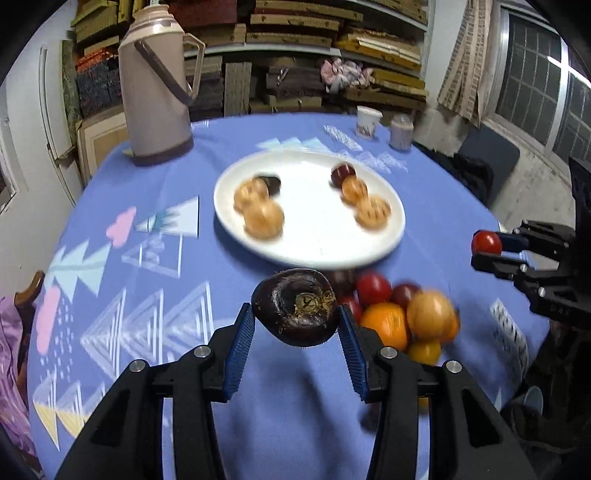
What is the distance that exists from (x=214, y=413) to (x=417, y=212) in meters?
0.391

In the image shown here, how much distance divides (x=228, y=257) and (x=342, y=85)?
55.47 inches

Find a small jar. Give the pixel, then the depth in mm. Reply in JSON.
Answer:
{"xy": [401, 131], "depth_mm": 494}

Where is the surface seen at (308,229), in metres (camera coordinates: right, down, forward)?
(0.015, -0.028, 0.281)

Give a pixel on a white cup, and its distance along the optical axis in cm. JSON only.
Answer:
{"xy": [368, 122], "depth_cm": 52.7}

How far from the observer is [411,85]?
1.185m

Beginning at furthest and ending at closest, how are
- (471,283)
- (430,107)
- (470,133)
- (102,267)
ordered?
(430,107) → (470,133) → (471,283) → (102,267)

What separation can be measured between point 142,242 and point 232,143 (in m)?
0.327

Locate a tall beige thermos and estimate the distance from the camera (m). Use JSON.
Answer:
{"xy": [157, 85], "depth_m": 0.286}

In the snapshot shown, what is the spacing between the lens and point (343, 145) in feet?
1.665

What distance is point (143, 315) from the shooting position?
0.187 m

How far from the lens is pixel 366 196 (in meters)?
0.307

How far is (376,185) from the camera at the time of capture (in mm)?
337

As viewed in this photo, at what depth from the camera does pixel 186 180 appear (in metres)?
0.357

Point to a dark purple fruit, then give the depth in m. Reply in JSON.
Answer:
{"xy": [296, 312], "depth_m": 0.109}

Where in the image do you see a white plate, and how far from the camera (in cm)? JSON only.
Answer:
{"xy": [318, 244], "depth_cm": 26.4}

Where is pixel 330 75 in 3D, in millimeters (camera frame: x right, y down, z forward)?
(215, -1112, 1112)

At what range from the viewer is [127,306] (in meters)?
0.190

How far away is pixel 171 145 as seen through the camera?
0.399m

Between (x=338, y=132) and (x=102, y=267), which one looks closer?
(x=102, y=267)

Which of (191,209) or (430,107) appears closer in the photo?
(191,209)

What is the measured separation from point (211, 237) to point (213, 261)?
0.040 meters
